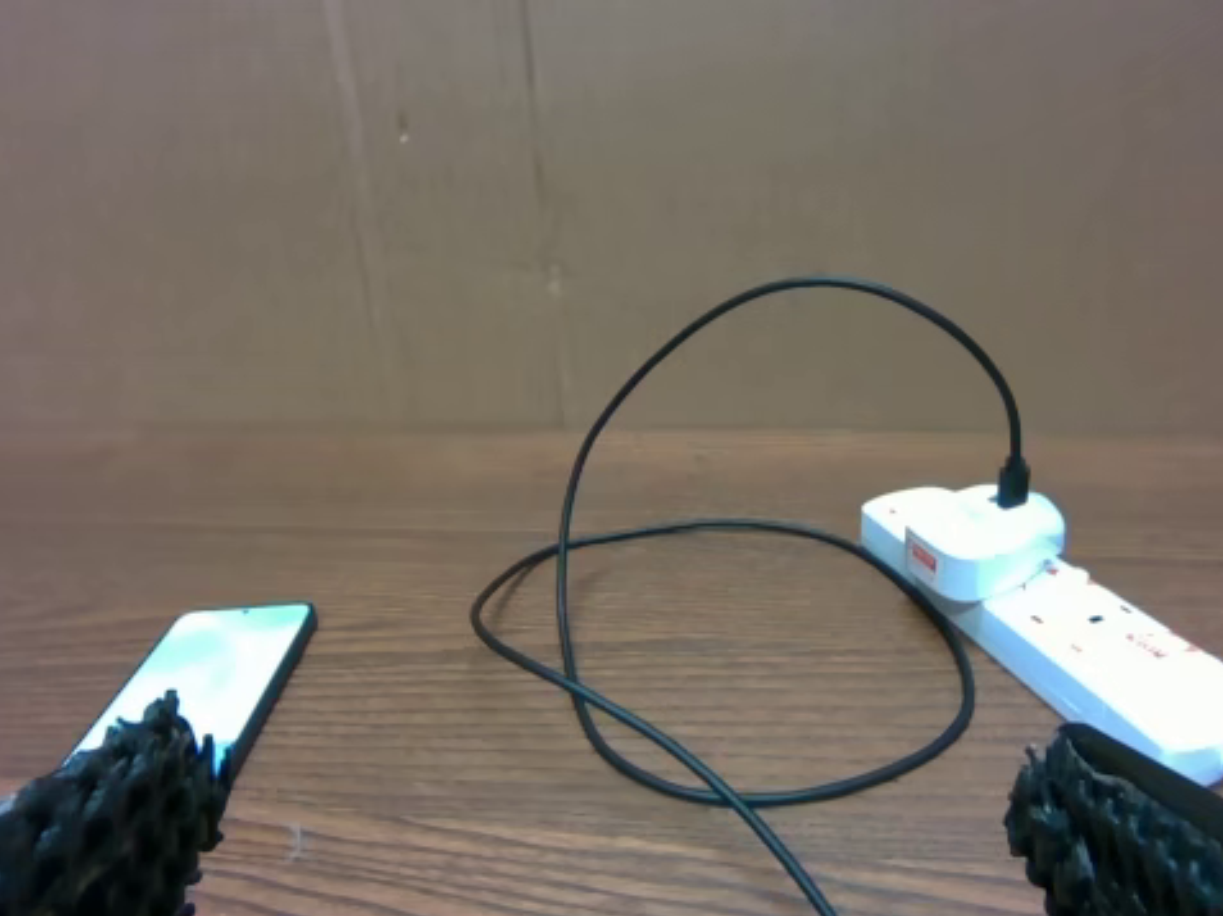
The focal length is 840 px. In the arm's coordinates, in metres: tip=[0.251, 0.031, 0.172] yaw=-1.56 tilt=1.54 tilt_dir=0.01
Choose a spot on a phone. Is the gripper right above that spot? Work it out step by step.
Phone: pixel (226, 653)
Going straight down, the gripper lands: below the image
Offset right in the image ≈ -0.216 m
Offset up in the image ≈ 0.252 m
Image right, in the arm's axes = (cos(yaw), sin(yaw)) = (cos(-1.56), sin(-1.56)) = (0.011, -1.000)
Image up, in the arm's axes = (-sin(yaw), cos(yaw)) = (1.000, 0.011)
Move = offset right · image right + offset up · image up = -0.216 · (0.011, -1.000) + 0.252 · (1.000, 0.011) = (0.250, 0.219) m
Target = tip + move = (0.251, 0.031) + (0.250, 0.219) = (0.501, 0.250) m
Length of the move = √(0.250² + 0.219²) = 0.332 m
Lined up (within 0.02 m)? 0.332 ≥ 0.02, so no
